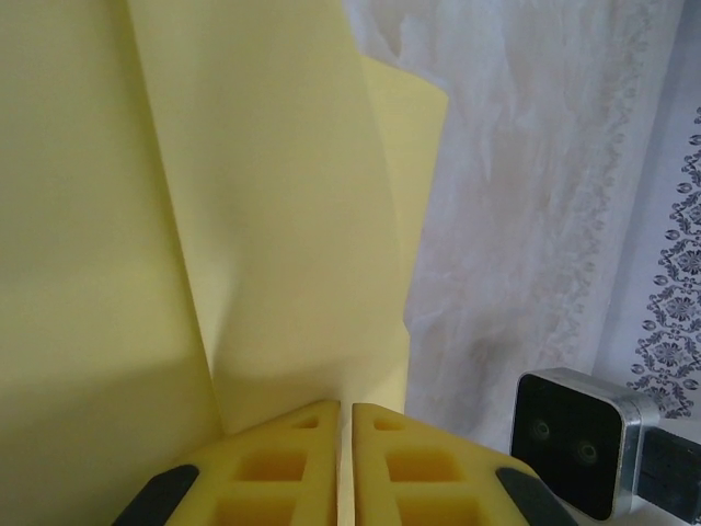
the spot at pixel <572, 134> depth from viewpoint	22.6 cm.
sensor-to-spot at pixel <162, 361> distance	6.7 cm.
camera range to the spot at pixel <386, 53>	9.3 cm.
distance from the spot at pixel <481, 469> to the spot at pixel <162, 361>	5.1 cm.
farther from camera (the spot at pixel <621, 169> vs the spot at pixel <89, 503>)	The spot at pixel <621, 169>.
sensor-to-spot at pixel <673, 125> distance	53.8 cm.
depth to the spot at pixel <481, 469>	6.4 cm.
